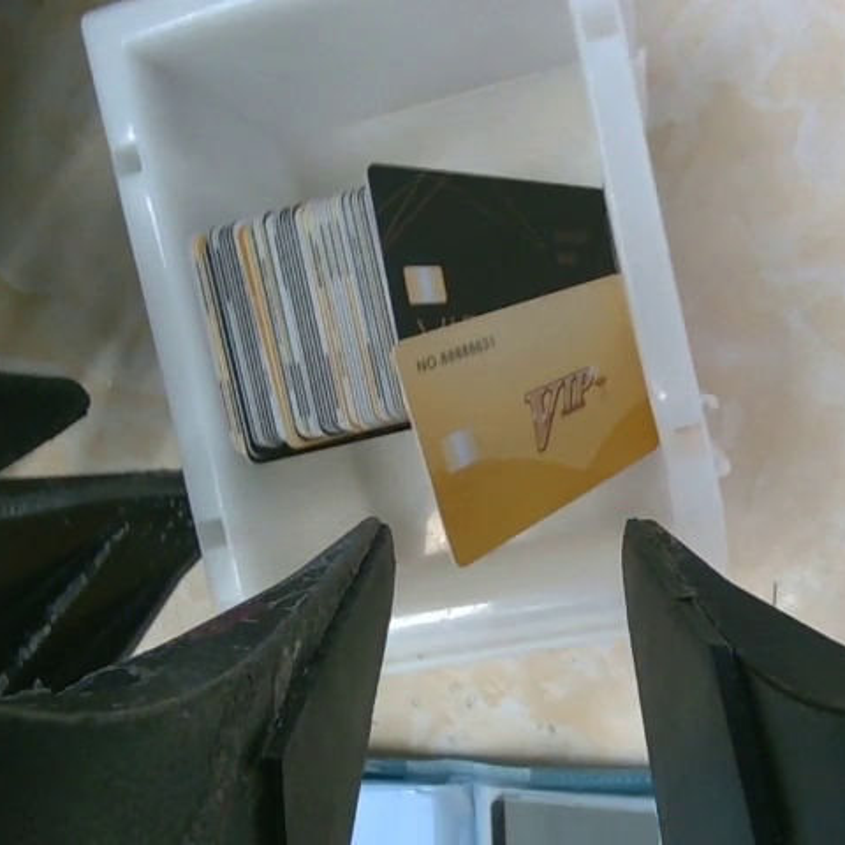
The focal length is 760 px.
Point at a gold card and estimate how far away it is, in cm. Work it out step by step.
Location: (521, 379)
Endpoints: (503, 308), (564, 506)
Apparent size = sqrt((564 - 503)^2 + (506 - 308)^2) = 207 px
Actual size: about 5.3 cm
Distance from the camera = focal length * actual size / apparent size = 760 * 5.3 / 207 = 19.5 cm
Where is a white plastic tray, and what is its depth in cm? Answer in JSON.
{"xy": [263, 92], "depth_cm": 20.8}
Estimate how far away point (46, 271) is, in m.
0.267
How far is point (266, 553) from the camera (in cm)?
19.2
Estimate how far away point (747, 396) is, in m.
0.234
